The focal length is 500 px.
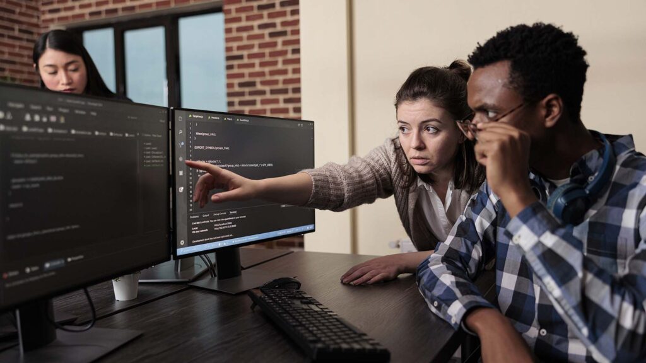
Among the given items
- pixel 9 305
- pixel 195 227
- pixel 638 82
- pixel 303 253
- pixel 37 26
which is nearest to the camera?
pixel 9 305

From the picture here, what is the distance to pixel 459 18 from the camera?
2791 mm

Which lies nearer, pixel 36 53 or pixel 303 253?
pixel 303 253

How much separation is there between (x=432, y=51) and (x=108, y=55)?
11.1 ft

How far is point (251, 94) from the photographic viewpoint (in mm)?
3863

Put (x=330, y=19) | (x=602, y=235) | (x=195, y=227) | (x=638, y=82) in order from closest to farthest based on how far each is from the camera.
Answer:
(x=602, y=235), (x=195, y=227), (x=638, y=82), (x=330, y=19)

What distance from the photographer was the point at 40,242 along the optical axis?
0.82m

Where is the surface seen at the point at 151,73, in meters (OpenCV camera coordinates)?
(-1.61, -1.01, 4.65)

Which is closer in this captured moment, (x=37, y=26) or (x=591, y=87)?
(x=591, y=87)

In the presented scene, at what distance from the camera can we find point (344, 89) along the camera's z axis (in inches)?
120

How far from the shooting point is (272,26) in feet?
12.3

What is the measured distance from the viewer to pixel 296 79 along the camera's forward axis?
3.72 m

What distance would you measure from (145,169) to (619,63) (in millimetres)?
2436

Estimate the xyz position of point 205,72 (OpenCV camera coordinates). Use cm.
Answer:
(-105, -98, 443)

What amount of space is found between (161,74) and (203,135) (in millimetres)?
3623

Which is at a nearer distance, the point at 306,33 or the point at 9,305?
the point at 9,305

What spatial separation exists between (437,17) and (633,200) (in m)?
2.12

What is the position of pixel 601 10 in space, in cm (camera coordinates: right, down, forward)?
(142, -87, 253)

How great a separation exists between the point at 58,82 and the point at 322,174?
172 centimetres

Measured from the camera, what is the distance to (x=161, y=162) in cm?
112

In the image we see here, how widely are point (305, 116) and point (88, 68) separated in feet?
4.14

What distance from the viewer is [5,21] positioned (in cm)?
448

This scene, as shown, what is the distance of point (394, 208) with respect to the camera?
119 inches
